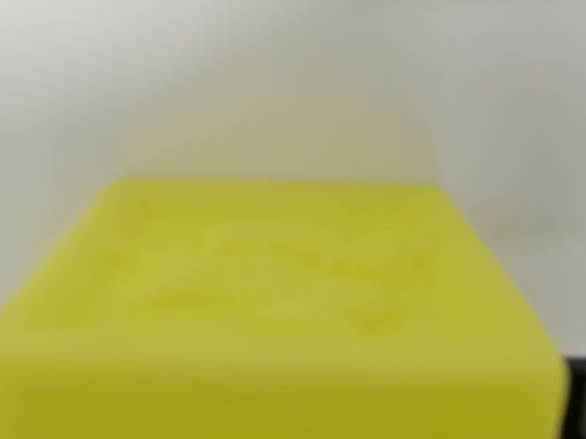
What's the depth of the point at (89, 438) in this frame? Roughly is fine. 69 millimetres
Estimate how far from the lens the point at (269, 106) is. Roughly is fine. 107 millimetres
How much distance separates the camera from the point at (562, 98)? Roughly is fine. 107 millimetres
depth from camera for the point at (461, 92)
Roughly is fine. 107 millimetres
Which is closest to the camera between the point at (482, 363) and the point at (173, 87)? The point at (482, 363)
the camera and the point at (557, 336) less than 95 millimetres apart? No
